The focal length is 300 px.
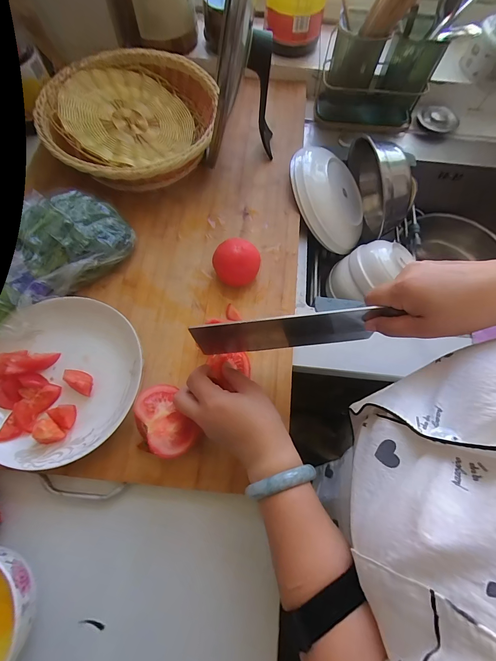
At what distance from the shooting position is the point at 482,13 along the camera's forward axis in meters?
0.581

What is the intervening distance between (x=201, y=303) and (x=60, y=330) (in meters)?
0.189

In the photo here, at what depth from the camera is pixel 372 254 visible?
49.6 cm

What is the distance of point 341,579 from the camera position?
0.734ft

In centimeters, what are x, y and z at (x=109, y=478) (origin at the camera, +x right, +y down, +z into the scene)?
(-16.3, 17.4, 34.8)

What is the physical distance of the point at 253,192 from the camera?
50.3 cm

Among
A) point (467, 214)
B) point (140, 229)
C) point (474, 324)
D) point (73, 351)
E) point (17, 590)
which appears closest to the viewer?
point (474, 324)

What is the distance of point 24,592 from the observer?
0.283 meters

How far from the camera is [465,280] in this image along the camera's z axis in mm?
239

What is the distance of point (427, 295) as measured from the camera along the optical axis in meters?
0.250

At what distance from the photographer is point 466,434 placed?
0.209 meters

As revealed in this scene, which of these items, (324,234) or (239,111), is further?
(239,111)

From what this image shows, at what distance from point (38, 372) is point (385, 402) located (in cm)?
41.0

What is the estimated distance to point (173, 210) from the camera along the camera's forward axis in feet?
1.620

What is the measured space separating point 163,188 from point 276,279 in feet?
0.842

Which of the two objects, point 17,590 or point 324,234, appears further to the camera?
point 324,234

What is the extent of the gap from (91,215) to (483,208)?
31.24 inches

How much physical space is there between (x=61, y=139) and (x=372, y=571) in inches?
24.59

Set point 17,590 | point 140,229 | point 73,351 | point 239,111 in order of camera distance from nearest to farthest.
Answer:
point 17,590
point 73,351
point 140,229
point 239,111

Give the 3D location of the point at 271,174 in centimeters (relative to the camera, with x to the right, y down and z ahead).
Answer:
(4.0, -27.3, 51.9)

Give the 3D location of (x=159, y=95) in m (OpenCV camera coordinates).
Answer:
(-0.162, -0.431, 0.542)

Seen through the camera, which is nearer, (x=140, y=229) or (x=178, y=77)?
(x=140, y=229)

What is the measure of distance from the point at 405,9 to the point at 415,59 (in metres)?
0.082
